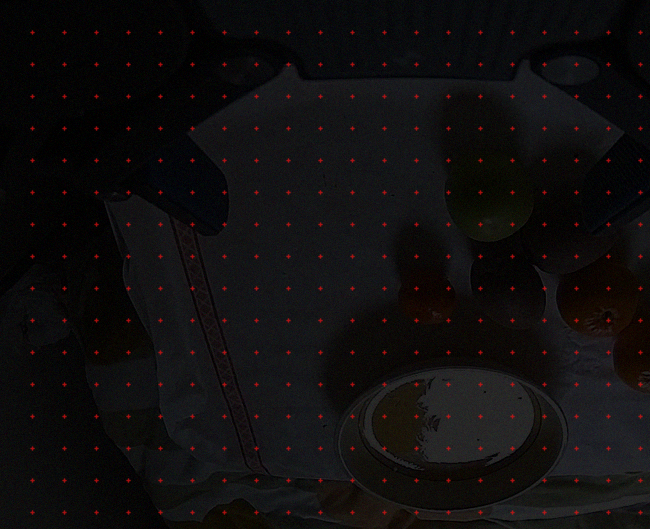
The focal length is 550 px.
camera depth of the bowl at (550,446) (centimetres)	43.3
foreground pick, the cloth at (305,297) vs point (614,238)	point (614,238)
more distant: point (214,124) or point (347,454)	point (347,454)
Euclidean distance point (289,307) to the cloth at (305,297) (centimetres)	1.6
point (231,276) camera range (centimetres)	40.7
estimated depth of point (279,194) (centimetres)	36.6
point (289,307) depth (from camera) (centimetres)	41.6
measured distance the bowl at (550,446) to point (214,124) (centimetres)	37.3
